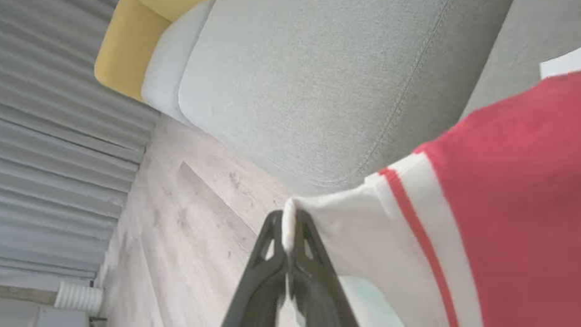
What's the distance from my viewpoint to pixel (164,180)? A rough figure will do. 2.2 m.
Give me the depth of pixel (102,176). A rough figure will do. 3.0 m.
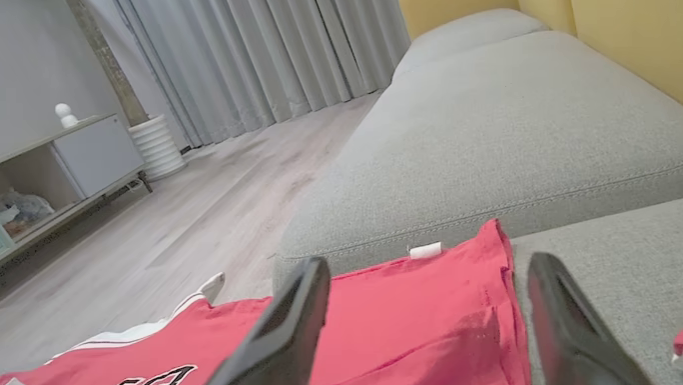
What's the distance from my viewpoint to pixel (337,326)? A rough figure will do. 0.3 m.
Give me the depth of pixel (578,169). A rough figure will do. 0.5 m.
